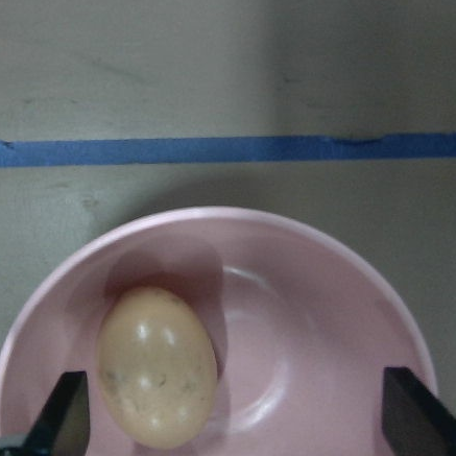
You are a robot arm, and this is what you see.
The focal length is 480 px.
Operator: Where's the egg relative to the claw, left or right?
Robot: left
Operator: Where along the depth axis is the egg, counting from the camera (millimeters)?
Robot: 161mm
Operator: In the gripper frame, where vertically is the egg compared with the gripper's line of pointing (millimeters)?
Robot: 6mm up
